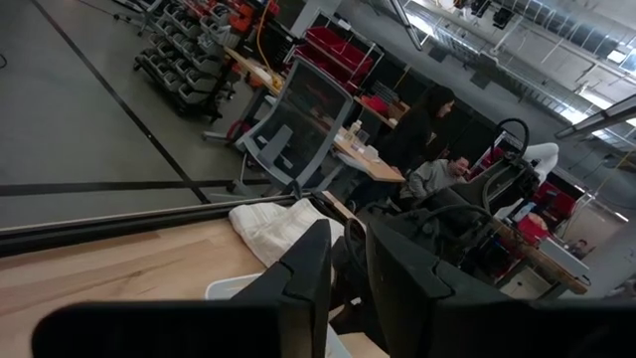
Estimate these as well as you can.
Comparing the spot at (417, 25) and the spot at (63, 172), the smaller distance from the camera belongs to the spot at (63, 172).
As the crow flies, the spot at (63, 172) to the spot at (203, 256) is 1.7 m.
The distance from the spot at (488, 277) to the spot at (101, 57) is 4.3 m.
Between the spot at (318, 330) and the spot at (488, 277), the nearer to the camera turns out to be the spot at (318, 330).
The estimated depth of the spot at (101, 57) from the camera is 3.1 m.
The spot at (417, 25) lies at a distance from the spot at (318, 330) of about 5.6 m.
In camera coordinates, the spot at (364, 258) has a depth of 0.4 m.
